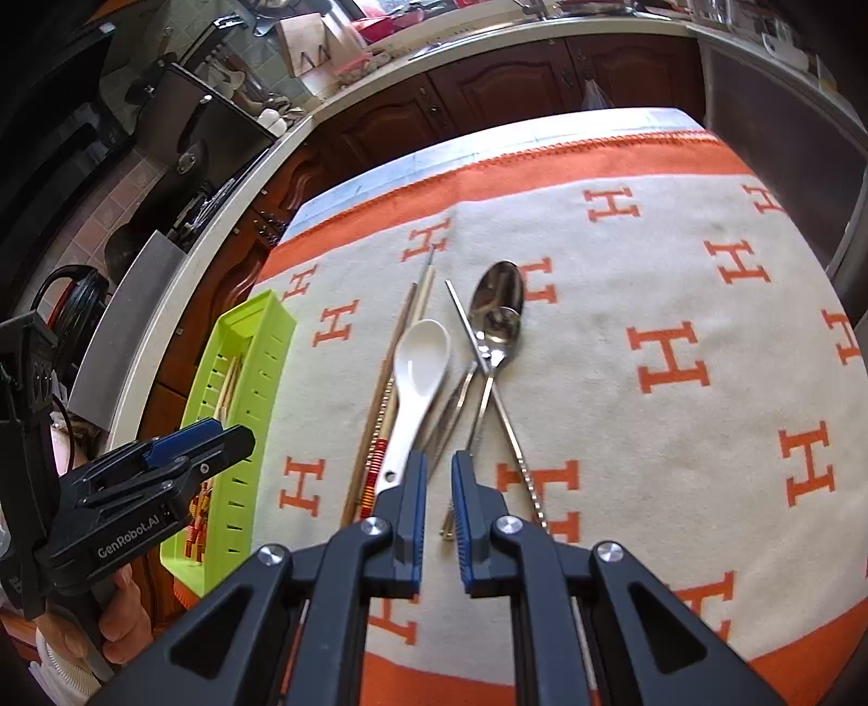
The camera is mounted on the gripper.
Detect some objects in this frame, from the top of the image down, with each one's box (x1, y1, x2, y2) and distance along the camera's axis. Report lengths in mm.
- metal spoon: [424, 261, 525, 479], 204 mm
- wooden chopstick: [340, 283, 418, 527], 220 mm
- green plastic basket: [160, 290, 295, 597], 276 mm
- metal spoon: [467, 306, 521, 454], 199 mm
- white ceramic spoon: [375, 319, 450, 494], 225 mm

